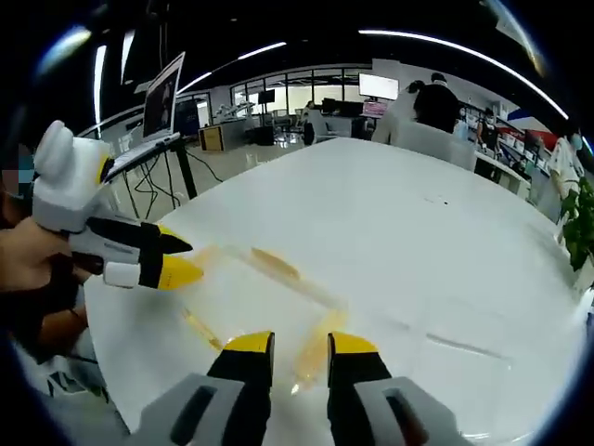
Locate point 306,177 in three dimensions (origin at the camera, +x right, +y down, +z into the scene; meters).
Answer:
(0.018, -0.137, 0.438)

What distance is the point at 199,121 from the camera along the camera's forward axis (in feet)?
14.413

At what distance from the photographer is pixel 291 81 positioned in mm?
4006

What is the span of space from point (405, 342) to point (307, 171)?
0.434 meters

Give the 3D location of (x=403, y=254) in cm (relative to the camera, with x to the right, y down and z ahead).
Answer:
(13.6, 2.2, 22.8)

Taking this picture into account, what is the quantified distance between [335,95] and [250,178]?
4872 millimetres

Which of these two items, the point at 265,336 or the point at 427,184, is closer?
the point at 265,336

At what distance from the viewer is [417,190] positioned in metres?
0.382

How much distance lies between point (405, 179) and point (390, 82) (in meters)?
2.591

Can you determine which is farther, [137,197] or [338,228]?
[137,197]

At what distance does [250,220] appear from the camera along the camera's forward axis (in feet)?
0.997

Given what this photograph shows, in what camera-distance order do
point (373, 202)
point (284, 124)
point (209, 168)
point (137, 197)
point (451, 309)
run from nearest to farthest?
point (451, 309)
point (373, 202)
point (137, 197)
point (209, 168)
point (284, 124)

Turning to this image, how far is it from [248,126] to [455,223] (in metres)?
4.875

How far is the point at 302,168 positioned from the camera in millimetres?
498

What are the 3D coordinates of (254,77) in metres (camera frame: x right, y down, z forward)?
(-1.283, -4.646, 4.162)

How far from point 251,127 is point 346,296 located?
498.7 centimetres

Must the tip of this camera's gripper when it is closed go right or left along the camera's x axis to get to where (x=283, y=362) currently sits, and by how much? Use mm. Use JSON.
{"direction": "left", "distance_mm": 24}

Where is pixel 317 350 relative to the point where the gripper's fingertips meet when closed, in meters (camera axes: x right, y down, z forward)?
(0.005, 0.039, 0.015)

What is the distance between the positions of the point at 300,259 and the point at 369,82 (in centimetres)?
283.5

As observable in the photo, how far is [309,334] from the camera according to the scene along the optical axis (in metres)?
0.156

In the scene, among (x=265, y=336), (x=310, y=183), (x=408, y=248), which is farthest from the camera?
(x=310, y=183)

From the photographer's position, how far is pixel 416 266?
0.209 meters

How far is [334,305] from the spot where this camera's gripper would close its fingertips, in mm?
57

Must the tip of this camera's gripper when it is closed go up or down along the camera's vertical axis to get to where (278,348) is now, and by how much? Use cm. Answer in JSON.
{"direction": "down", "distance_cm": 3.9}

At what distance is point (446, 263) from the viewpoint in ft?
0.677

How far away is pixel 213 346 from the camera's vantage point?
144mm

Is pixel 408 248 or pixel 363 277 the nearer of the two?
pixel 363 277
